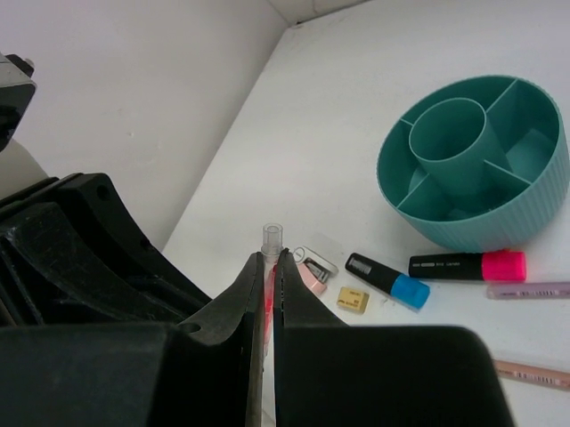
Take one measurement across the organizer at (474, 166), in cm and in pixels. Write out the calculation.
Actual span ≈ 15.6 cm
Endpoints: (457, 83), (488, 250)
Span in the image = sqrt((488 - 457)^2 + (250 - 83)^2) = 170 px
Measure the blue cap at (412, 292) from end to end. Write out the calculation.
Actual span ≈ 3.5 cm
Endpoints: (393, 283), (426, 299)
Span in the image = sqrt((426 - 393)^2 + (299 - 283)^2) = 37 px
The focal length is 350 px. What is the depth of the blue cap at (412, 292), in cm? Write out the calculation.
Depth = focal length * actual span / span in the image = 350 * 3.5 / 37 = 33.1 cm
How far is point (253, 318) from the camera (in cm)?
8.0
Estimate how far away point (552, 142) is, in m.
0.294
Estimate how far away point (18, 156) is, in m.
0.152
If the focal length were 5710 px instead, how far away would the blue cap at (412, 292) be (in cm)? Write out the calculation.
Depth = focal length * actual span / span in the image = 5710 * 3.5 / 37 = 540.1 cm
